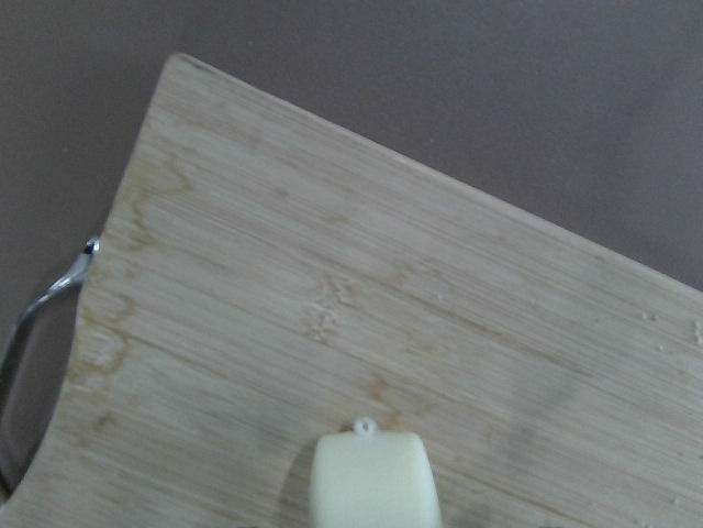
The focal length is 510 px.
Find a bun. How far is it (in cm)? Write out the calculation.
Location: (374, 479)
Endpoints: (311, 473), (432, 473)
Size in the image = 432 - 311 = 121 px
True size ≈ 3.6 cm
Distance from the camera = focal length · true size / size in the image = 510 · 3.6 / 121 = 15.2 cm
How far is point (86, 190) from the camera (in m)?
0.179
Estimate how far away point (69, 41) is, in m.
0.173
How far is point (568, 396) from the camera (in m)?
0.176
